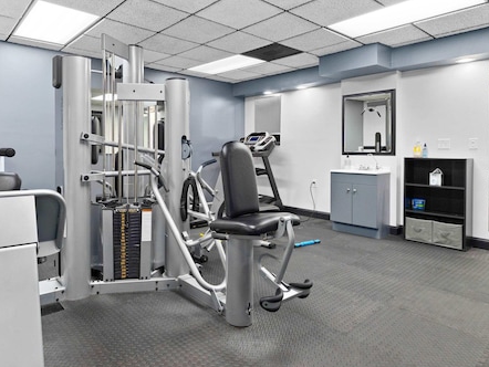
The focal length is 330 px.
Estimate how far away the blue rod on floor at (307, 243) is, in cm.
436.3
